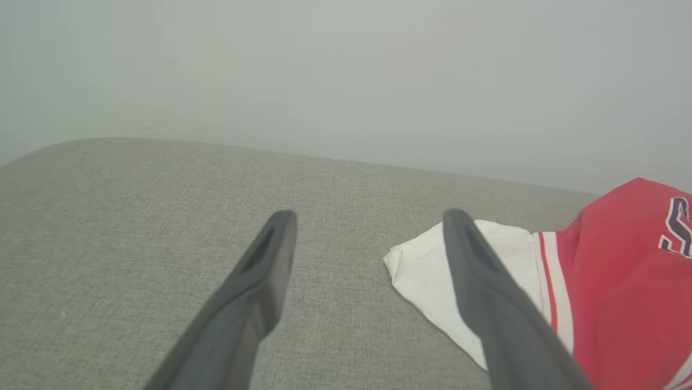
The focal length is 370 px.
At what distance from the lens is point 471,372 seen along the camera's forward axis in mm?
207

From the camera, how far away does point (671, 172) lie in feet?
1.89

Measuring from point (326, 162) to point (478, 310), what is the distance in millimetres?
373

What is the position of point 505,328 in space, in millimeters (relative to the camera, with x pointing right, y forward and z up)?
(29, 66, -24)

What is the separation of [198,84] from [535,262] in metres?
0.53

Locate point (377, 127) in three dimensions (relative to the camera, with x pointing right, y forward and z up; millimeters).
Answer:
(49, 588, 107)

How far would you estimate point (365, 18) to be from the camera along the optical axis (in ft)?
1.68

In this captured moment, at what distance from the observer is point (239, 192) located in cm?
35.4

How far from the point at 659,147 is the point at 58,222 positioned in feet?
2.58

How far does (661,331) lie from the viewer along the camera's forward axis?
0.18 m

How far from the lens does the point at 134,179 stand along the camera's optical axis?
1.196 feet

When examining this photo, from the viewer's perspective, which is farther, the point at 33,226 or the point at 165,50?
the point at 165,50

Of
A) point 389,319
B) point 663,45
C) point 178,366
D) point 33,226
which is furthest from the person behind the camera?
point 663,45

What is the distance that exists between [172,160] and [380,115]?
0.30m

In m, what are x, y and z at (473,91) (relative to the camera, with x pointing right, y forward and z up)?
(0.191, 0.546, 0.156)

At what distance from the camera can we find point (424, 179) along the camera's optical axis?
418mm

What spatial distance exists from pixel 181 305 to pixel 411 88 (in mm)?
436

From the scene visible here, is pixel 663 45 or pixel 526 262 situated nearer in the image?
pixel 526 262

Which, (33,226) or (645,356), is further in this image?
(33,226)

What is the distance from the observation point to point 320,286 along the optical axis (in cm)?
25.5

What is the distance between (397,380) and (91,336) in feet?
0.56

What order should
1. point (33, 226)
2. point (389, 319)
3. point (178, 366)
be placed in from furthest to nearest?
point (33, 226)
point (389, 319)
point (178, 366)

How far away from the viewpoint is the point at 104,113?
62.6 centimetres
